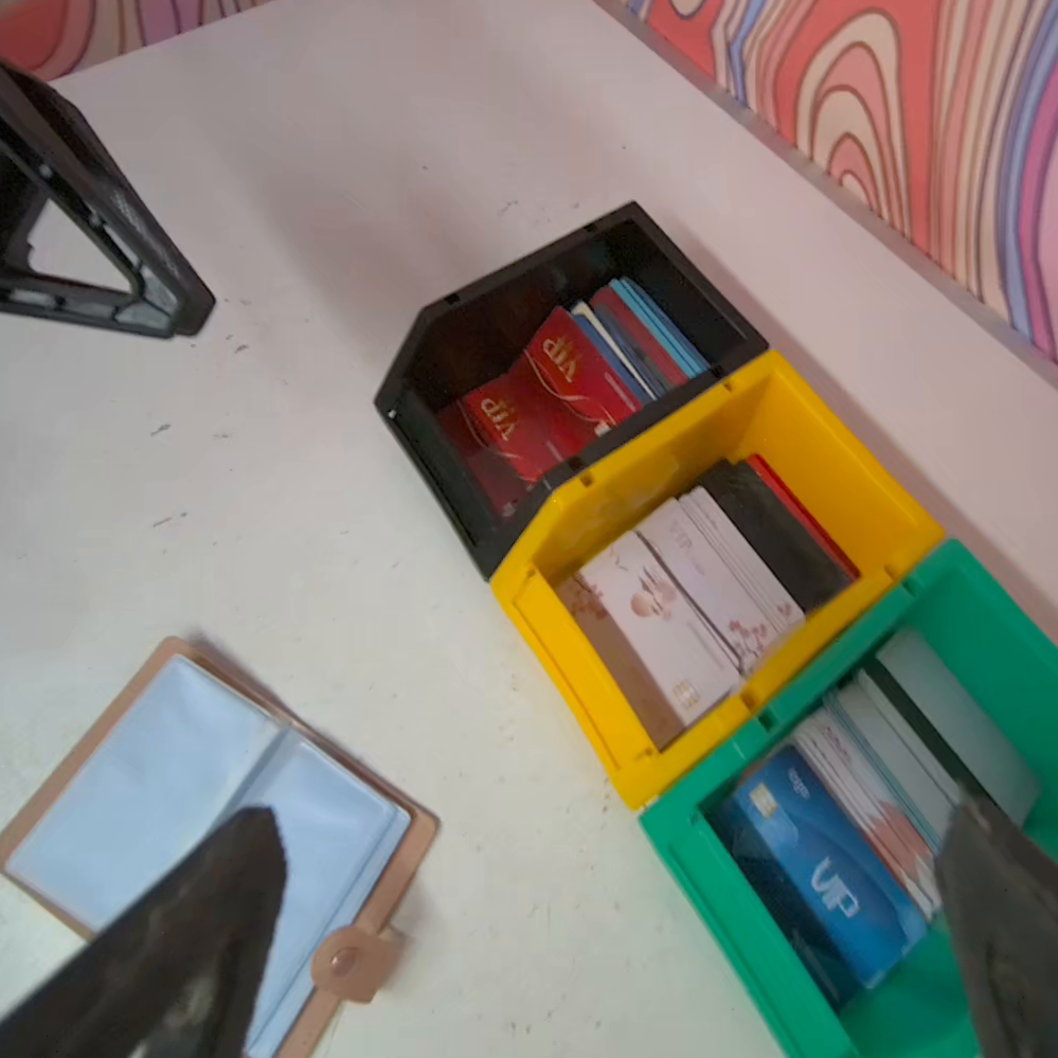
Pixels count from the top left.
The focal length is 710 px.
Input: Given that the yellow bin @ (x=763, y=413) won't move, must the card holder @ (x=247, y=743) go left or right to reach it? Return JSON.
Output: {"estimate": "right"}
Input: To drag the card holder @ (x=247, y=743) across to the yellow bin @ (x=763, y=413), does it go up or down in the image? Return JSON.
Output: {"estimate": "up"}
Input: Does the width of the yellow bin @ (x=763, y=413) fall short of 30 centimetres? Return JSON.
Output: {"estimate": true}
